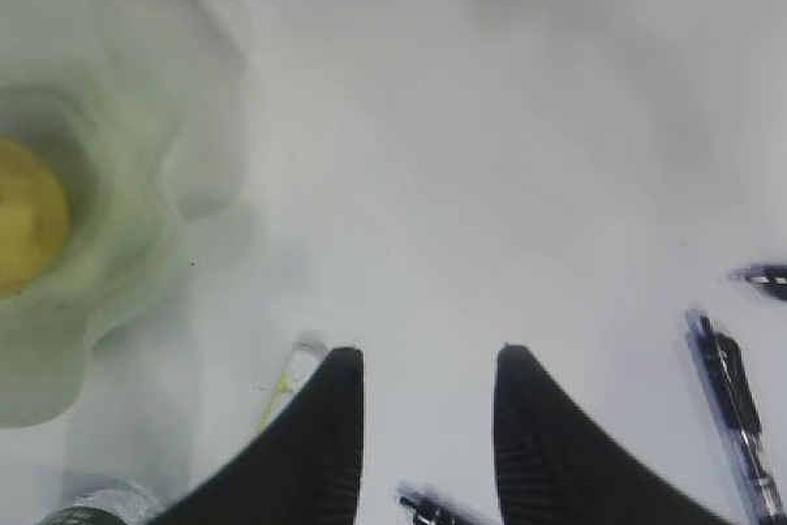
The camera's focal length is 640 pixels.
In the gripper's forward direction, the gap from the tips to the pear at pixel (x=26, y=215) measures 148 mm.
Centering the tool tip on the pear at pixel (x=26, y=215) calls for a sideways translation of 165 mm to the left.
